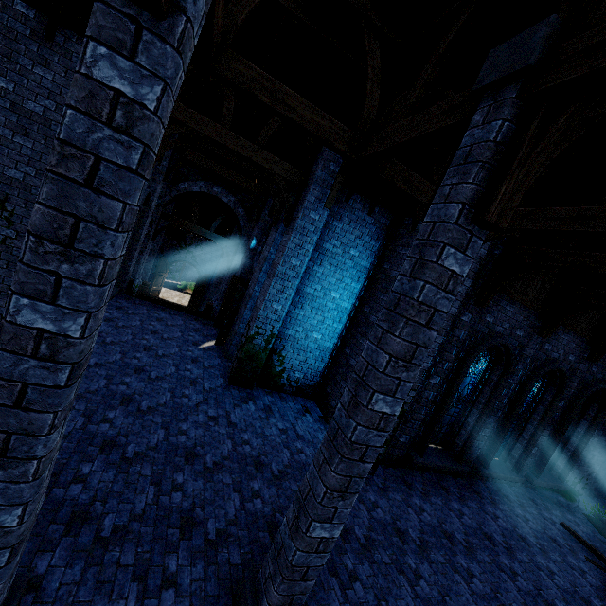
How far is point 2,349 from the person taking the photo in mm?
2031

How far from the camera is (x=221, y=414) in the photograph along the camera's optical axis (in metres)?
8.02

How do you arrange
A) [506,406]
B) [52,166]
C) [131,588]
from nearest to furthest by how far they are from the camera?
[52,166]
[131,588]
[506,406]

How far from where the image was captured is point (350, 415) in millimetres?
3301

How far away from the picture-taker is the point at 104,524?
430 cm

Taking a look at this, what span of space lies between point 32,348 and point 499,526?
11.2 metres

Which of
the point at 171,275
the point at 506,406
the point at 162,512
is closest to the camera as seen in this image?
the point at 162,512

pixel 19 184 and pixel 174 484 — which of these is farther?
pixel 19 184

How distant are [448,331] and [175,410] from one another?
7369 millimetres

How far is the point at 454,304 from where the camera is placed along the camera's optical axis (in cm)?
748

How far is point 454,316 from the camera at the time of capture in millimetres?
8250

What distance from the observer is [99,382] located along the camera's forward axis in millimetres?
7195

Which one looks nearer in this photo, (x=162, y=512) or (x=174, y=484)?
(x=162, y=512)

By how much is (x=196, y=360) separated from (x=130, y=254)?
5.43 m

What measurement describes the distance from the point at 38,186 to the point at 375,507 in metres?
10.9

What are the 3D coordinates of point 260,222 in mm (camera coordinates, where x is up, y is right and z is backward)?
(3807, -1982, -14250)

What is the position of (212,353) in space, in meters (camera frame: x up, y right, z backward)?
(-1.91, -3.41, -11.43)

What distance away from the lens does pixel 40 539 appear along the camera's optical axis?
3.83 m

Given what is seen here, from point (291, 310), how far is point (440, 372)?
4.82m

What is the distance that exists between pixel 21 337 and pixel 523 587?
9.91 m

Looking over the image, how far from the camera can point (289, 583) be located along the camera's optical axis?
3461 mm

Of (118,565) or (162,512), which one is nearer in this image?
(118,565)

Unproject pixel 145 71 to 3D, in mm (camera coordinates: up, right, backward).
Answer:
(1438, -979, -1882)
